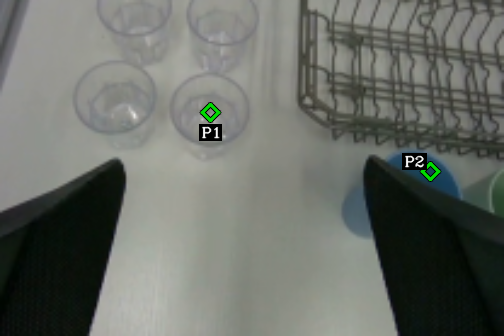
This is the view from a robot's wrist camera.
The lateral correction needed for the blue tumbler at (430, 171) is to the right.
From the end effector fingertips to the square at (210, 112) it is 369 millimetres.
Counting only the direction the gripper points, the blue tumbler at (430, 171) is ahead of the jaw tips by 135 millimetres.
